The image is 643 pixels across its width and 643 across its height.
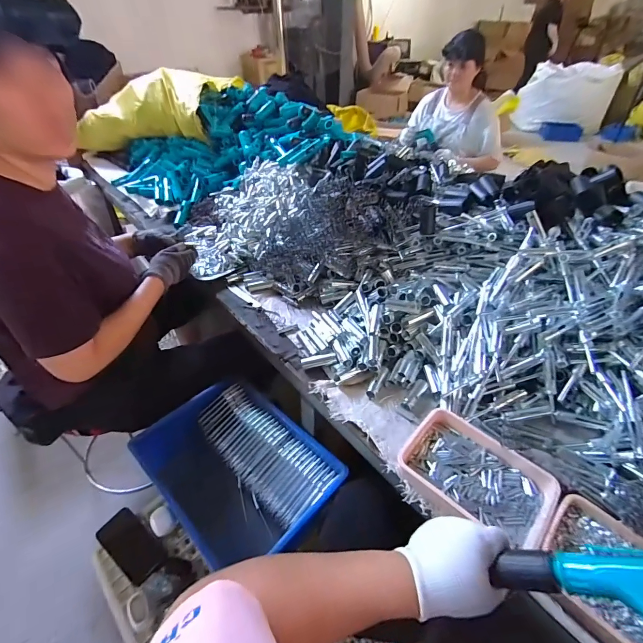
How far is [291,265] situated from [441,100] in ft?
5.265

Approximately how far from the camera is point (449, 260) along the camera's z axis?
2.618ft

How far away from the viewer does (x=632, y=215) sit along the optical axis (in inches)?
27.40

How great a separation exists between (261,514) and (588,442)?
653 millimetres

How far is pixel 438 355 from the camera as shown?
683 mm

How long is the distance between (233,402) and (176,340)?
2.152 ft

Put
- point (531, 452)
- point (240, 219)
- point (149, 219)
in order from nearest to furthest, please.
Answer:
1. point (531, 452)
2. point (240, 219)
3. point (149, 219)

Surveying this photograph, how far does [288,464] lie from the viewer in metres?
0.758

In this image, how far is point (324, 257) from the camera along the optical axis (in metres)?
0.867

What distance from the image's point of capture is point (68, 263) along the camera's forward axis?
2.042 feet

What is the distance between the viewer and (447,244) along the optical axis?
31.77 inches

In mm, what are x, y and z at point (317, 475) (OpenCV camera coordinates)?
(-8, 330, 740)

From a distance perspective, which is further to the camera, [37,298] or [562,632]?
[37,298]

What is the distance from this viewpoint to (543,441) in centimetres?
57.8

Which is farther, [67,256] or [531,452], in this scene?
[67,256]

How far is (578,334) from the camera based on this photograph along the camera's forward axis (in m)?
0.607

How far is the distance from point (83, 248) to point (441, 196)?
78.0 cm

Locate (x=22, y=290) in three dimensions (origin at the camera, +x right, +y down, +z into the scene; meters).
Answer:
(-0.497, -0.051, 0.575)

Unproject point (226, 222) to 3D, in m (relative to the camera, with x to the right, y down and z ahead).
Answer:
(-0.290, -0.303, 1.059)

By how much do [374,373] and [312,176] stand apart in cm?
71.6

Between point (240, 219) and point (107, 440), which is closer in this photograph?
point (240, 219)

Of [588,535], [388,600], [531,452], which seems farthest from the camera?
[531,452]

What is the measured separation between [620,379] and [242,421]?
75.8 centimetres
